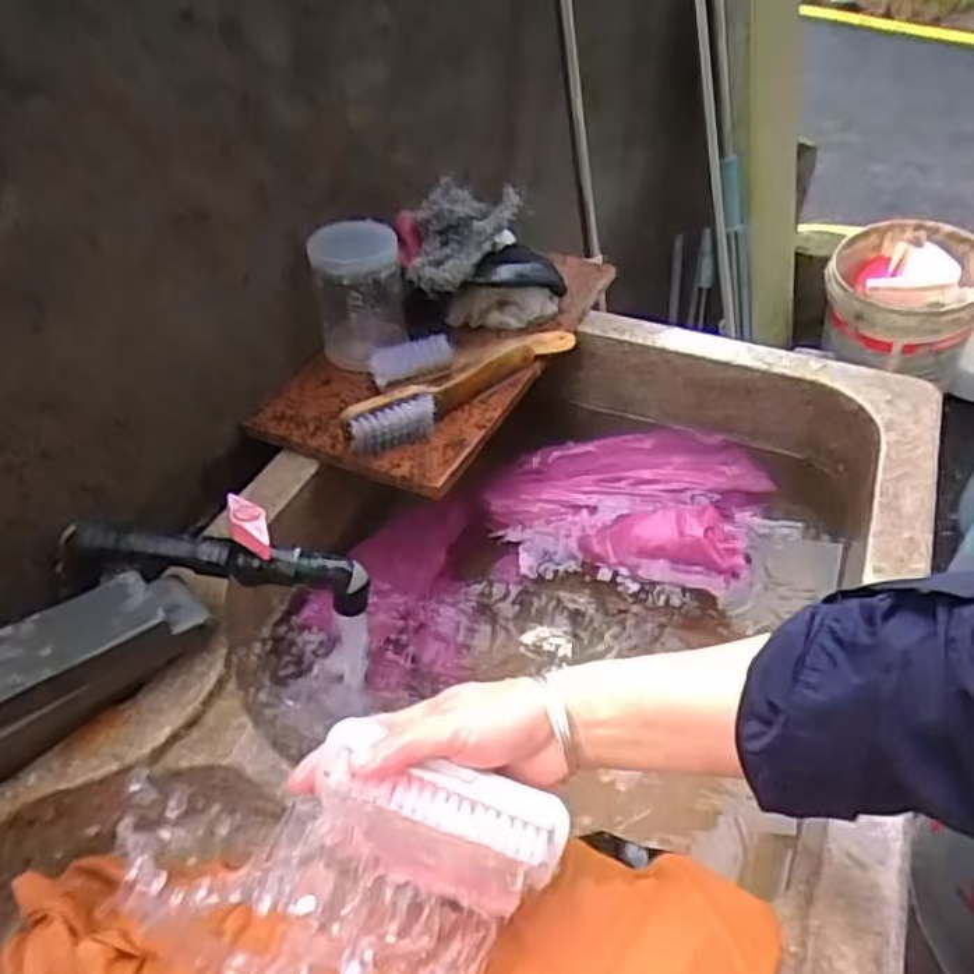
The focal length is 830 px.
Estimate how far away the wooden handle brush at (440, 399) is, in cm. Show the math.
Edges: (347, 438), (576, 343)
Physical size across the line of sight: about 22.9 cm
Size in the image = sqrt((576 - 347)^2 + (438 - 343)^2) = 248 px
Depth = focal length * physical size / size in the image = 830 * 22.9 / 248 = 76.6 cm
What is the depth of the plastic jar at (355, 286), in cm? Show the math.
Edges: (336, 222), (364, 372)
Physical size across the line of sight: about 14.6 cm
Size in the image = sqrt((364 - 336)^2 + (372 - 222)^2) = 153 px
Depth = focal length * physical size / size in the image = 830 * 14.6 / 153 = 79.2 cm
